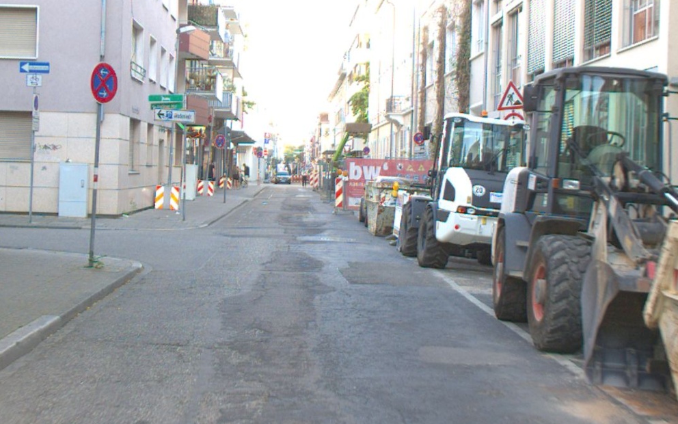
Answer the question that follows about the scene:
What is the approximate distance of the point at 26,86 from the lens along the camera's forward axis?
29974 mm

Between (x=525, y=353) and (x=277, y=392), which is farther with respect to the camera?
(x=525, y=353)

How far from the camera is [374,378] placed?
7.87m

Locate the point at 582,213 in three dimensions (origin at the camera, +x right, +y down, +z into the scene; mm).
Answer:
(2361, 10, 10984)

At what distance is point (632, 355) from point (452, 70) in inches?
1389

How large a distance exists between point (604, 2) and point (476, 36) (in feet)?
59.0

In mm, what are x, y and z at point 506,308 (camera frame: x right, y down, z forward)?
(1810, 996, 12216)

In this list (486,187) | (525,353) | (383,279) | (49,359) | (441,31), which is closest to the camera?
(49,359)

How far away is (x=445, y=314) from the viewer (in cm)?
1161

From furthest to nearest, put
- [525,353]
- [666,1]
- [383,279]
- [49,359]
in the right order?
[666,1]
[383,279]
[525,353]
[49,359]

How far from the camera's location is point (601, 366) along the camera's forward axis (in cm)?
858

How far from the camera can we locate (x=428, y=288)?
1410 centimetres

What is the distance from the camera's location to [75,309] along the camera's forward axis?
11459 millimetres

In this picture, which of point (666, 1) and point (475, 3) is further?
point (475, 3)

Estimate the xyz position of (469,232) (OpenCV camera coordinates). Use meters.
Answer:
(2.09, 0.32, 18.11)

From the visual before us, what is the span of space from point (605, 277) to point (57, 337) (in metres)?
4.71

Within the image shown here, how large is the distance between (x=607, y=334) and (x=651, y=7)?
14466 mm

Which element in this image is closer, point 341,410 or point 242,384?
point 341,410

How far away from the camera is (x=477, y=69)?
41.4 metres

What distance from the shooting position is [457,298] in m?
13.1

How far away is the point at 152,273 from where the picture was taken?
15.5 m

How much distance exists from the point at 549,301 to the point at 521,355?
1.16 meters

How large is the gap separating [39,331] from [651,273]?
5322 millimetres
